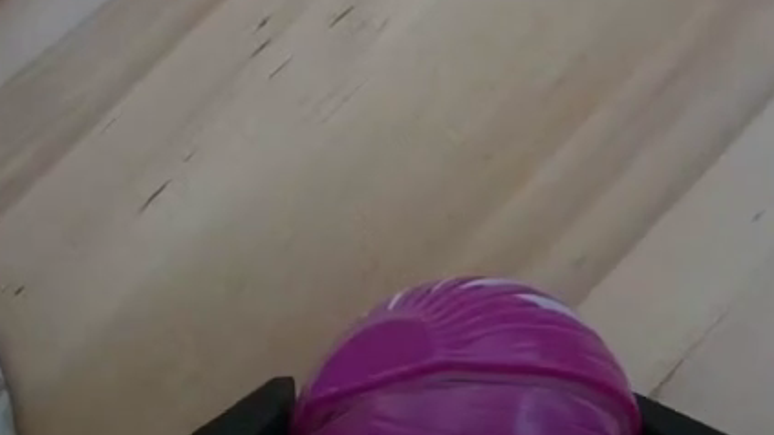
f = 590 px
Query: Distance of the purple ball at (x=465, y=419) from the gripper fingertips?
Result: 3 cm.
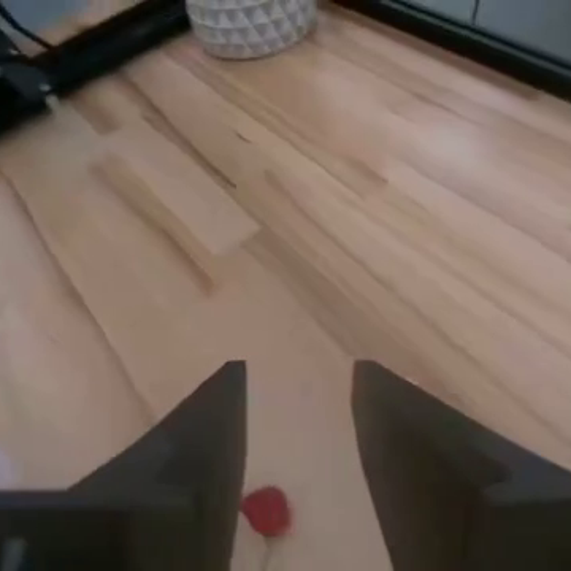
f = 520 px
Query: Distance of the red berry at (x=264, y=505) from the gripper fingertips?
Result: 18 cm.
